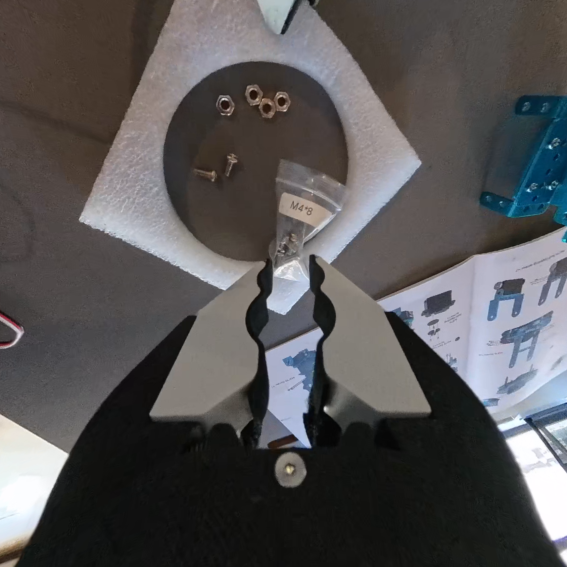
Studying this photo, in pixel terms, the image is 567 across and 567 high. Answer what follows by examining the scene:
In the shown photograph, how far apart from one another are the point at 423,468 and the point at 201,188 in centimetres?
13.4

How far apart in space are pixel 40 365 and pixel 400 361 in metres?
0.213

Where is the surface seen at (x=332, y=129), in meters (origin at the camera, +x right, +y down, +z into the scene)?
(0.025, -0.075, 0.128)

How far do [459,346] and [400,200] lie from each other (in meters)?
0.188

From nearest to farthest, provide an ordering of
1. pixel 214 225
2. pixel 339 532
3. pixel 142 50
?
1. pixel 339 532
2. pixel 142 50
3. pixel 214 225

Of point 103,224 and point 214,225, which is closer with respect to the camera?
point 103,224

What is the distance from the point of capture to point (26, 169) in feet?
0.380

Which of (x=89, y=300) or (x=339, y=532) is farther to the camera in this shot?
(x=89, y=300)

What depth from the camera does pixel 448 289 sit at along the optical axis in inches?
8.20

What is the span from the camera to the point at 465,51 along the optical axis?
119mm

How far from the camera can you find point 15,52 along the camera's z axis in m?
0.096

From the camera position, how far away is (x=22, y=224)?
0.128 m

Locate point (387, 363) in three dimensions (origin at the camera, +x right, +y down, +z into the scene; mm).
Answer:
(30, 23, 75)

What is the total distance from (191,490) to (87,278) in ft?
0.455

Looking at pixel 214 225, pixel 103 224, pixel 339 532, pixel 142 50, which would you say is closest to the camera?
pixel 339 532

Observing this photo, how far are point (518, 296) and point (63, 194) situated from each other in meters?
0.317

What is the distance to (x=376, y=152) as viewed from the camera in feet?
0.413

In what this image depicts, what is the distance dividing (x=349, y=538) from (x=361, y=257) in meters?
0.153

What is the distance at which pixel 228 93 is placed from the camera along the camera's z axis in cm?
11.3

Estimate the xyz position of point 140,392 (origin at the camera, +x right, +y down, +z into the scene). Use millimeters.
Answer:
(-36, 28, 71)

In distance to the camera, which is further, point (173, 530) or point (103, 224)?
point (103, 224)

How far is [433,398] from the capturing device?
0.065 m

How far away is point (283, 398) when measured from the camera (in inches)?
10.05
